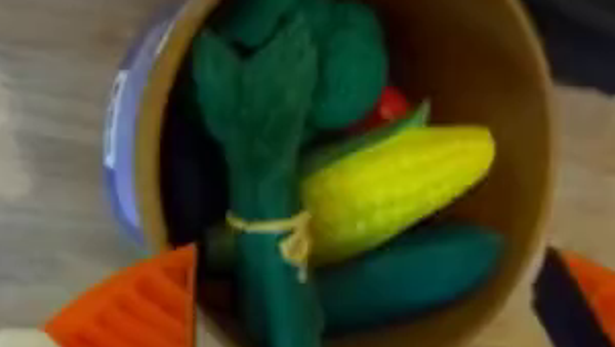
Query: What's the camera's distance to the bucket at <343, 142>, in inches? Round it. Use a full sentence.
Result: From the lens, the bucket at <343, 142> is about 9 in away.
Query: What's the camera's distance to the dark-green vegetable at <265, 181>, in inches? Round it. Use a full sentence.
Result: From the lens, the dark-green vegetable at <265, 181> is about 8 in away.
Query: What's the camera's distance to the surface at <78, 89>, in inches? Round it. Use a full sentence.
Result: From the lens, the surface at <78, 89> is about 11 in away.
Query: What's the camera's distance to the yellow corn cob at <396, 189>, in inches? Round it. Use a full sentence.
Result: From the lens, the yellow corn cob at <396, 189> is about 9 in away.
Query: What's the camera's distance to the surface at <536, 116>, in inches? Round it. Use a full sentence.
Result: From the lens, the surface at <536, 116> is about 10 in away.
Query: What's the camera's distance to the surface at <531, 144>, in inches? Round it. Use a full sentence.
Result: From the lens, the surface at <531, 144> is about 10 in away.
